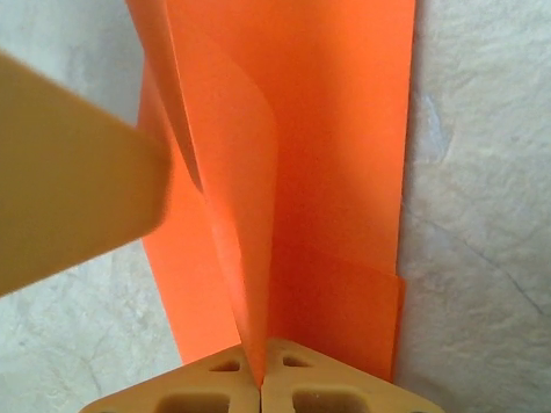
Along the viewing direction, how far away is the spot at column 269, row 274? About 9.0 cm.
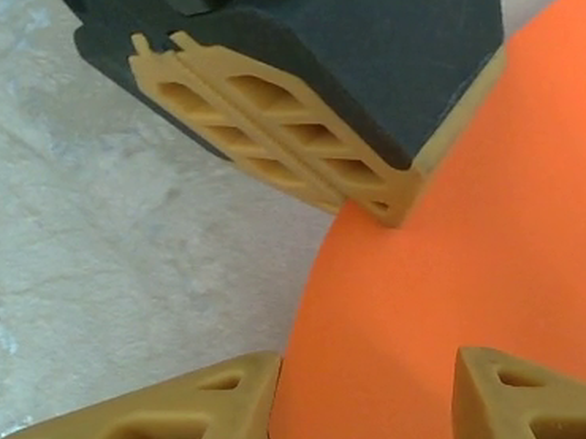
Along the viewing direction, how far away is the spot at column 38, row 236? About 15.4 cm.
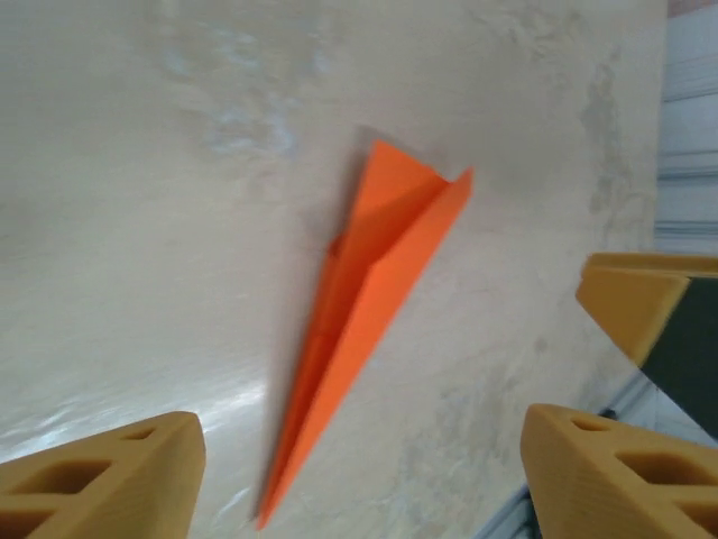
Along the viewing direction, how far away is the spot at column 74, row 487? About 7.3 cm.
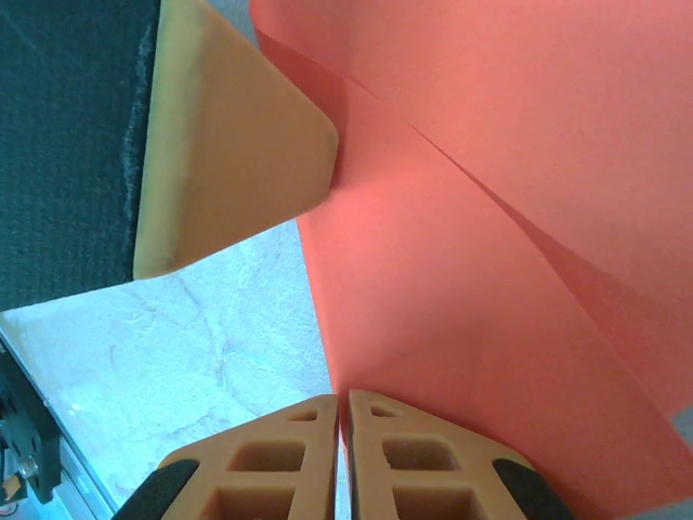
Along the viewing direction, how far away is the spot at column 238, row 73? About 5.4 cm.
